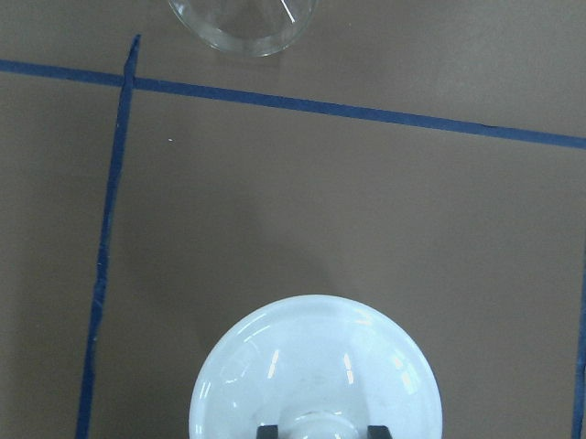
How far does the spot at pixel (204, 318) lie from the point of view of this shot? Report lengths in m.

0.340 m

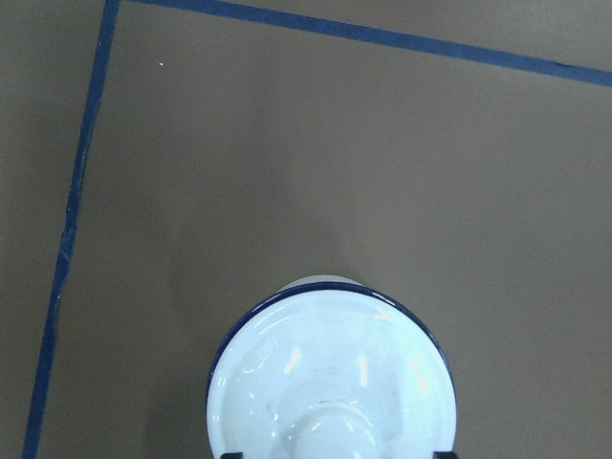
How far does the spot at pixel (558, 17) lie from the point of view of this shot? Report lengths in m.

0.290 m

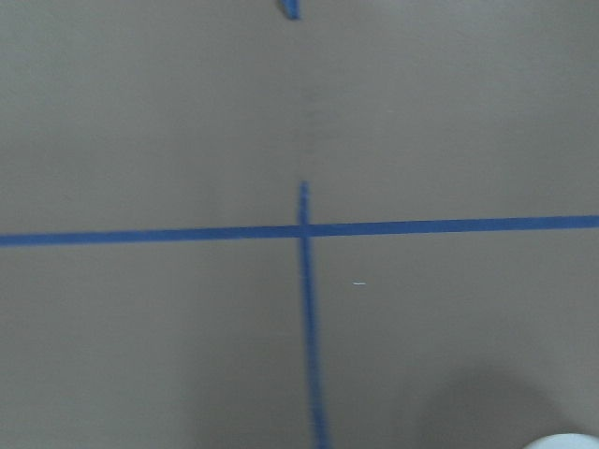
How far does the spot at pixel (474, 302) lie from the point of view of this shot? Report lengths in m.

0.336 m

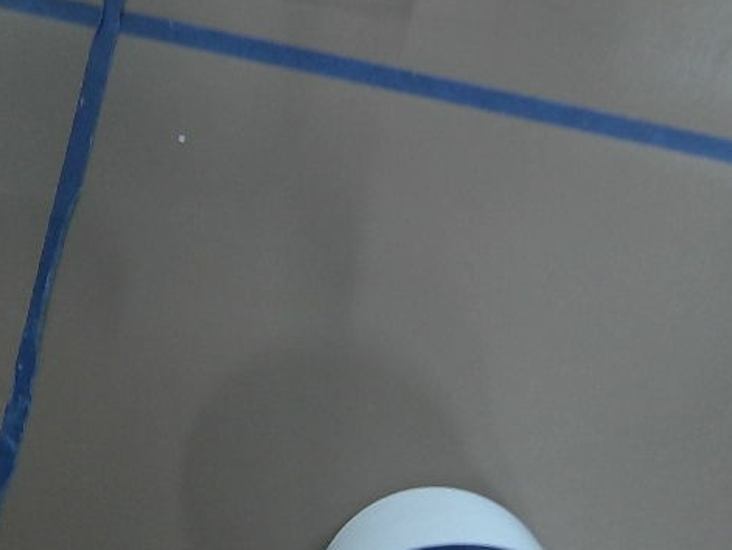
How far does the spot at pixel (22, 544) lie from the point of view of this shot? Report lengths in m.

0.289 m

